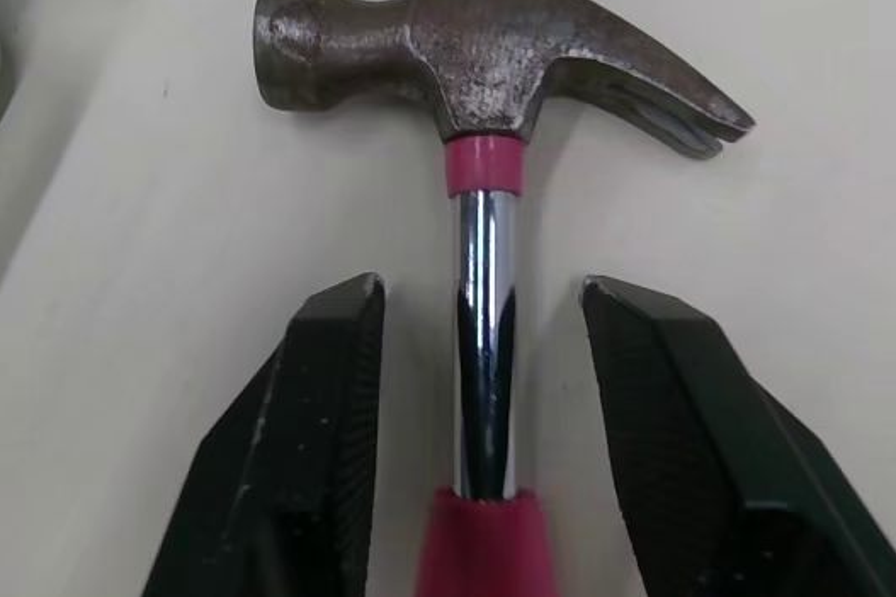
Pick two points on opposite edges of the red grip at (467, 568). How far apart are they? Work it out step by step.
Physical span ≈ 1.8 cm
Opposite edges: (420, 568), (551, 568)
Span in the image = 551 - 420 = 131 px
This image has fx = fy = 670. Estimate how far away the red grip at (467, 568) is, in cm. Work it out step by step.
Distance = focal length * physical span / span in the image = 670 * 1.8 / 131 = 9.2 cm
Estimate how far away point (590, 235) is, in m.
0.106
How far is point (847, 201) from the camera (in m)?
0.105
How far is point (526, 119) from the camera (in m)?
0.096
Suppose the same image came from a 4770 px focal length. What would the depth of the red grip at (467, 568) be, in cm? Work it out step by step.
Distance = focal length * physical span / span in the image = 4770 * 1.8 / 131 = 65.5 cm
